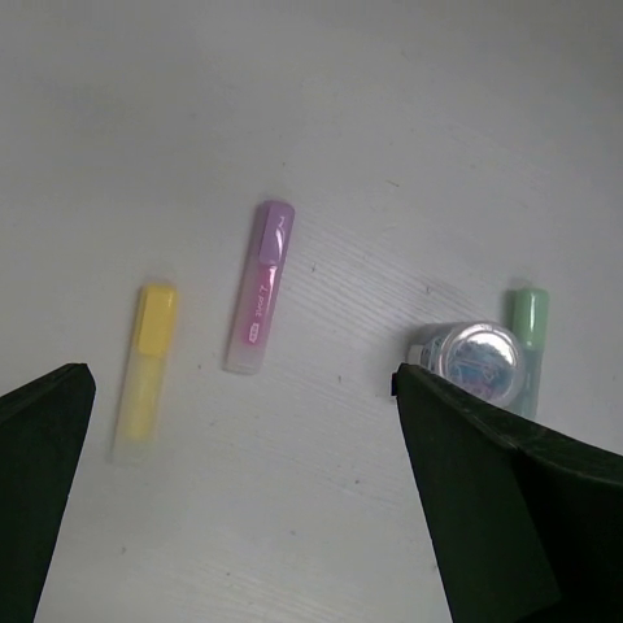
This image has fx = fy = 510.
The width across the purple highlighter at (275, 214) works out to 2.4 cm.
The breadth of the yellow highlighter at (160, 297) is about 2.3 cm.
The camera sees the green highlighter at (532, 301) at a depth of 36.9 cm.
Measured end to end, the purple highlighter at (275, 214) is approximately 11.7 cm.
